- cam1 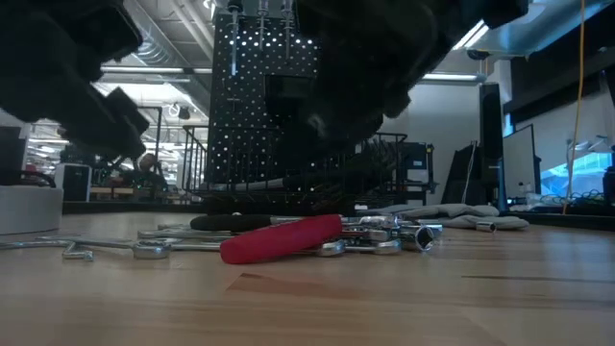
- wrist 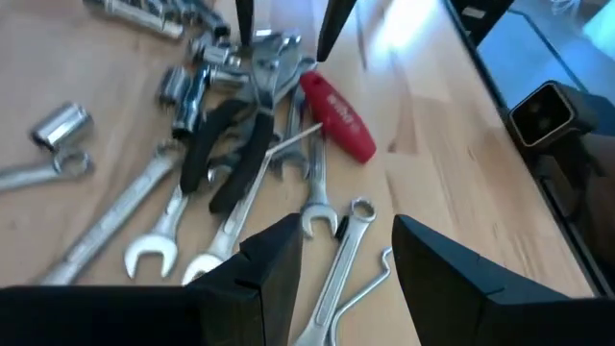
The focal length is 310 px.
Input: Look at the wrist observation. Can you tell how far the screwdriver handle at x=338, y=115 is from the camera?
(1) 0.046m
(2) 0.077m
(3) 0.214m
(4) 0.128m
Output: (3)
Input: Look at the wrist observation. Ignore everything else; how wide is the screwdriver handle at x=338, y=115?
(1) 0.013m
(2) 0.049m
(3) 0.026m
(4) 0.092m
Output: (3)
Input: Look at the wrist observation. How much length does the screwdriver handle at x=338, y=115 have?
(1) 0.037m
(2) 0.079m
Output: (2)
